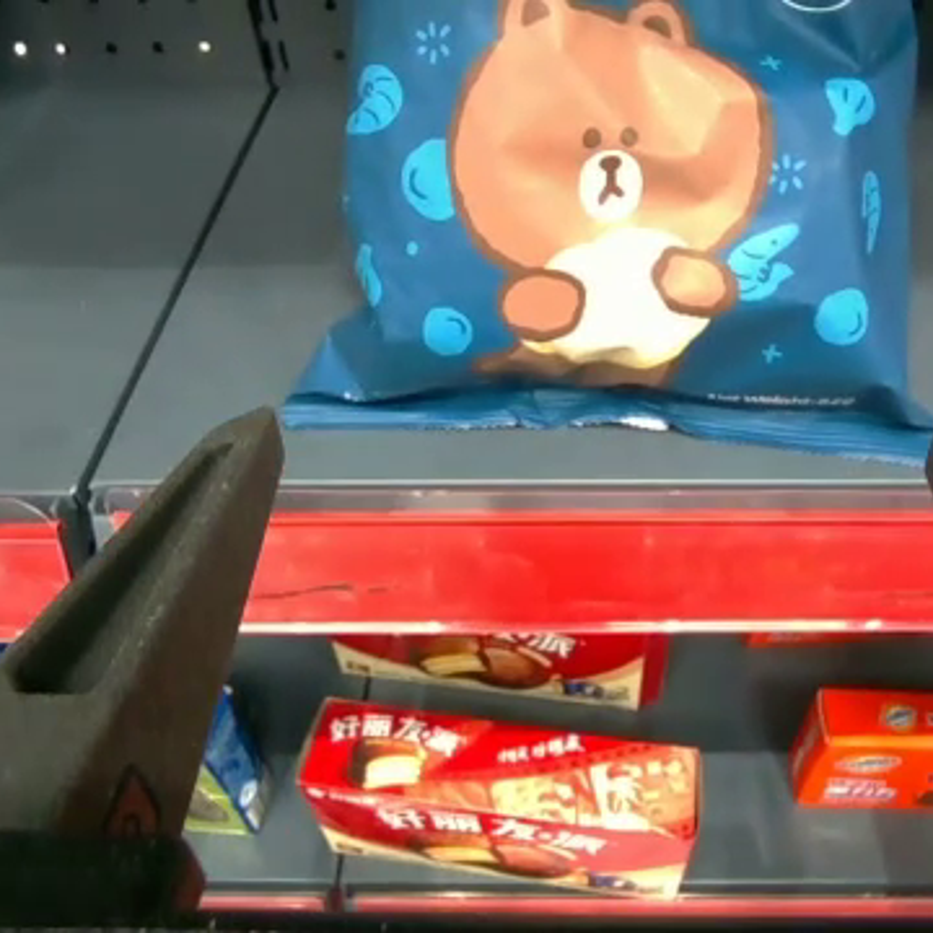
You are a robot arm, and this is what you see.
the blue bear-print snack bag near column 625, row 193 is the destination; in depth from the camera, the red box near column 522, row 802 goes closer
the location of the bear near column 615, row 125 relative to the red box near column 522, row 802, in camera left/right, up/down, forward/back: 31mm right, 258mm up and 270mm back
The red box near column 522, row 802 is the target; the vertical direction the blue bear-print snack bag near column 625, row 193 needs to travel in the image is down.
